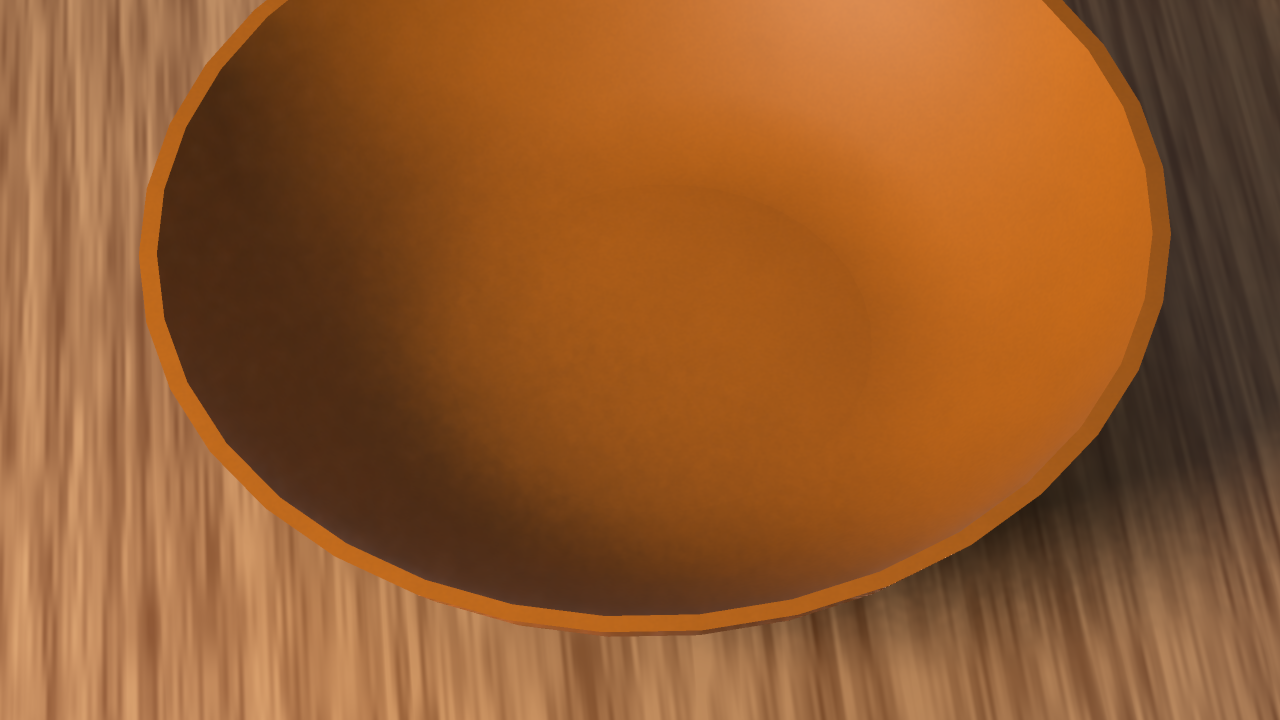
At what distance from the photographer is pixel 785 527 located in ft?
1.982

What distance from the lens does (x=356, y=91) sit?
2.125 ft

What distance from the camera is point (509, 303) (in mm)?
638

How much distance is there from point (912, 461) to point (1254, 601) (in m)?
0.061

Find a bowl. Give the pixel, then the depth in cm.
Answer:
[653, 289], 63.9 cm

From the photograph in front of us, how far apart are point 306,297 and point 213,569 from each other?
2.04 inches

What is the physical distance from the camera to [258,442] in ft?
1.936

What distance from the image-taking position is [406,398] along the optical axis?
0.625 metres

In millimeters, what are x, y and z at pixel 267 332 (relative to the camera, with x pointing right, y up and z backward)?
(-63, 5, -617)

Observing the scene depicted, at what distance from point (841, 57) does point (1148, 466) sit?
0.318 ft

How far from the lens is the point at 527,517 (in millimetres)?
608

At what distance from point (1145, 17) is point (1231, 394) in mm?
91

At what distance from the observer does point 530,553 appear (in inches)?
23.59

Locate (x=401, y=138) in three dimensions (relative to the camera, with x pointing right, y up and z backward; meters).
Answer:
(-0.043, 0.040, -0.651)

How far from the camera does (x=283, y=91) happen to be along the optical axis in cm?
63.9

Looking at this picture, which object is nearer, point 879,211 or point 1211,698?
point 1211,698

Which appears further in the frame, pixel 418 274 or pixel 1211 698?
pixel 418 274
